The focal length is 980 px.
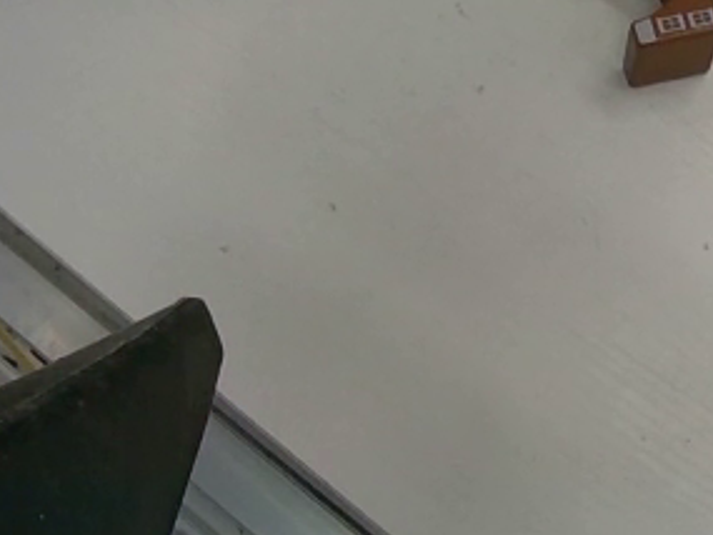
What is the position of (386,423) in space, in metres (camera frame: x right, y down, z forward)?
(0.010, 0.049, 0.313)

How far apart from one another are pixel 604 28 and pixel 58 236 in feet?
0.662

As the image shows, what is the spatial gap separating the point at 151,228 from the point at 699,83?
195mm

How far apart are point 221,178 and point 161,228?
1.02 inches

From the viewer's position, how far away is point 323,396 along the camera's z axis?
31.9 centimetres

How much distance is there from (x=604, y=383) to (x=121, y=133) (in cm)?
18.8

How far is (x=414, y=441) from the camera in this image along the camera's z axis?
0.309 metres

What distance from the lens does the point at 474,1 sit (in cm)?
35.3

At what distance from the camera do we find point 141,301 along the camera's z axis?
340 mm

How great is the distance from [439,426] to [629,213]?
0.094 m

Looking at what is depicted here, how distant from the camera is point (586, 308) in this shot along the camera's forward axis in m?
0.312

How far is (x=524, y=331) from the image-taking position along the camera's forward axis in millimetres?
313

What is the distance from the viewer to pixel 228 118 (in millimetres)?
355

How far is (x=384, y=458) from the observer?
12.18 inches

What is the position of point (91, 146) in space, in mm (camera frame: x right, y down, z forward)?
(-91, -43, 361)

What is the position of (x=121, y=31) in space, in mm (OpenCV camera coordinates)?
(-84, -87, 374)

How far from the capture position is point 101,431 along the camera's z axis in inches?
4.79
